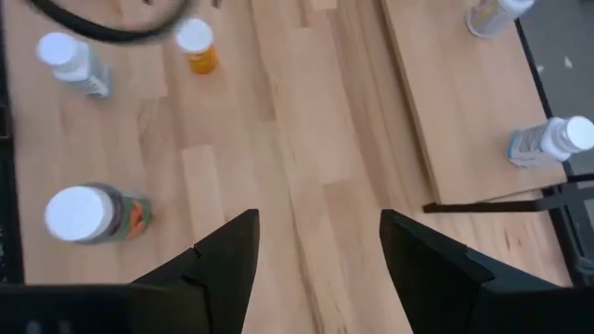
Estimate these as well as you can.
For a person standing where the camera is and facing the same way, which hand, right or left, is nearer to the white-capped white bottle at column 65, row 52?
Options: right | left
left

Compared with the white-capped white bottle at column 65, row 52, which side edge of the frame is the orange bottle at column 195, row 32 farther from, right or left?
Options: left | right
left

If a cursor that belongs on the orange bottle at column 195, row 32 sat on the white cap at column 79, row 210 instead, which way would it be off, right or left?
Options: left | right
left

Scrolling through this picture from its upper end, which of the white cap at column 79, row 210 or the orange bottle at column 195, row 32 do you come across first?
Options: the orange bottle | the white cap
the orange bottle

